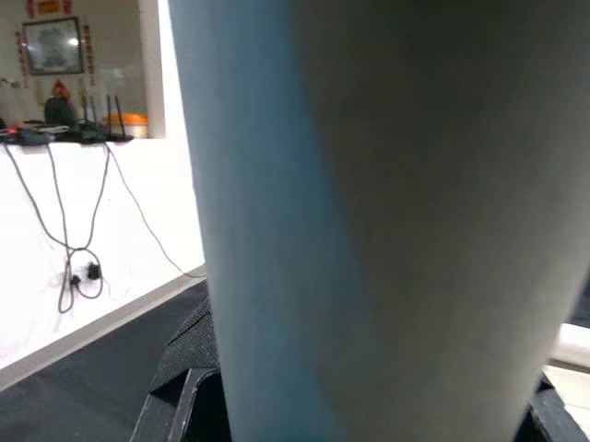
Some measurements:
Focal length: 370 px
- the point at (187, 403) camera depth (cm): 6
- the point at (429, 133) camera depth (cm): 4
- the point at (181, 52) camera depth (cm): 5
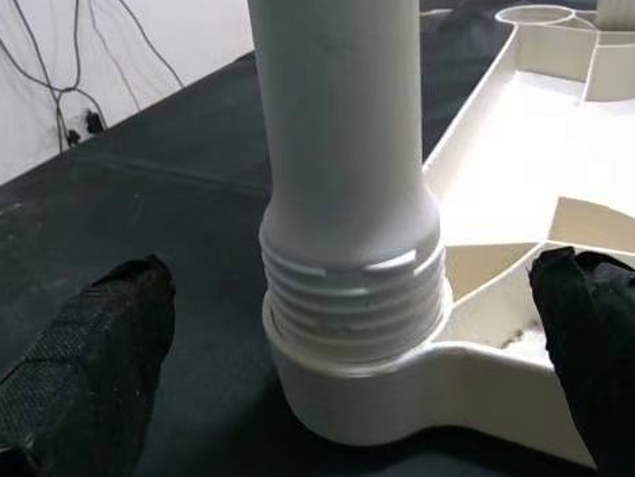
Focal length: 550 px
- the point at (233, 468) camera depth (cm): 17
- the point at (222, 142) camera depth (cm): 37
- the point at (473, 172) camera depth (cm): 28
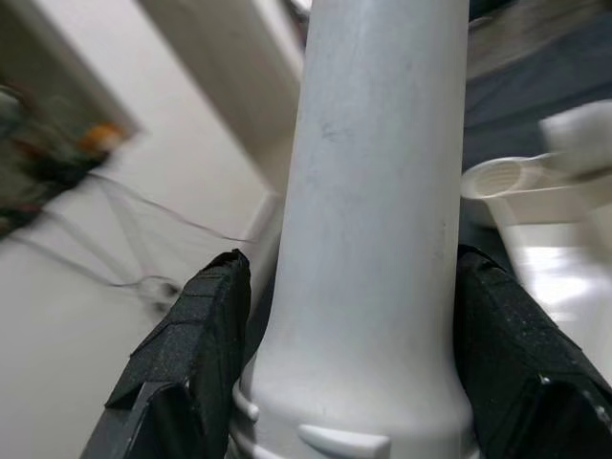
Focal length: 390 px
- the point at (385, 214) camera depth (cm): 7
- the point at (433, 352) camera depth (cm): 7
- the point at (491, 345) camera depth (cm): 7
